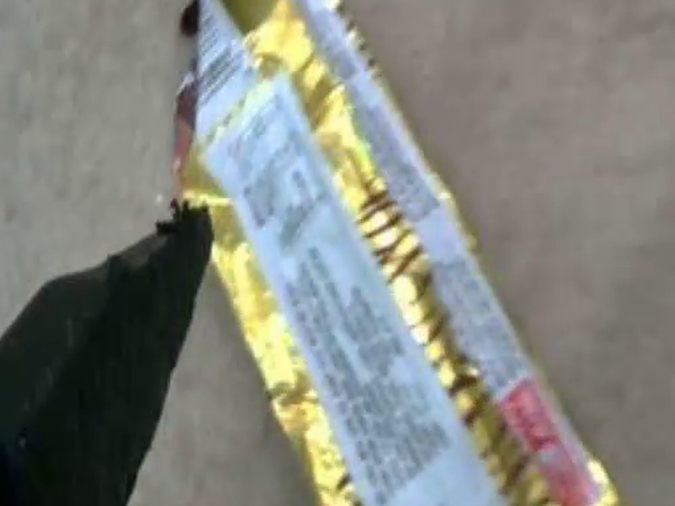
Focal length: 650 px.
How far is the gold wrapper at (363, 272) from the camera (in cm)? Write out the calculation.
True size ≈ 7.4 cm
Edge pixels: (244, 339), (462, 217)
Apparent size = sqrt((462 - 244)^2 + (339 - 217)^2) = 250 px
Depth = focal length * true size / apparent size = 650 * 7.4 / 250 = 19.2 cm
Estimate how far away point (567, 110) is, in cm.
22.1
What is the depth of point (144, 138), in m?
0.225
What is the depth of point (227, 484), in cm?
20.2
